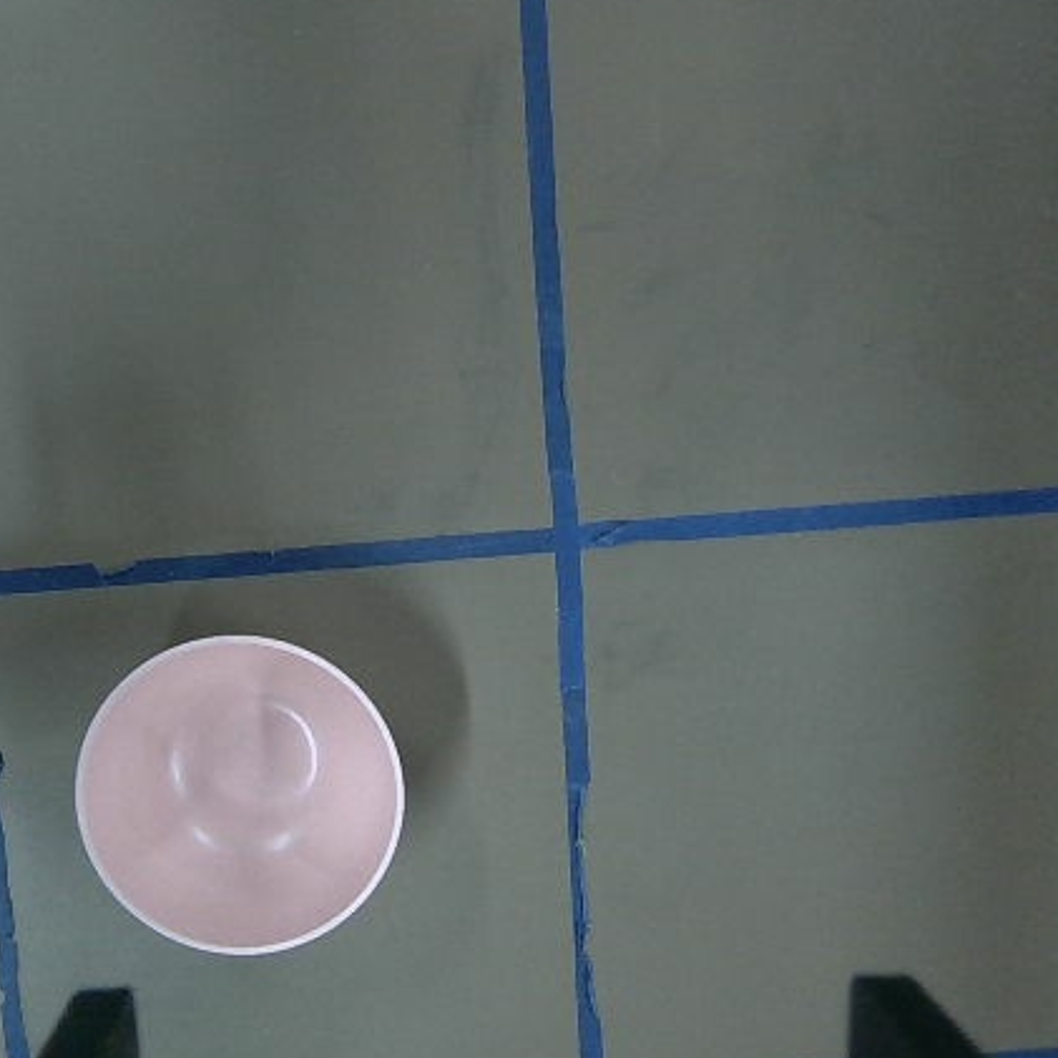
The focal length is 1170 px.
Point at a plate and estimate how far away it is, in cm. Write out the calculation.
Location: (239, 787)
Edge pixels: (76, 795), (403, 795)
Size in the image = 403 - 76 = 327 px
Physical size ≈ 12.0 cm
Distance from the camera = focal length · physical size / size in the image = 1170 · 12.0 / 327 = 42.9 cm
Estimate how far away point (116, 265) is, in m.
0.448
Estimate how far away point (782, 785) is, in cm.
47.4
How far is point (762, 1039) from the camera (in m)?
0.488
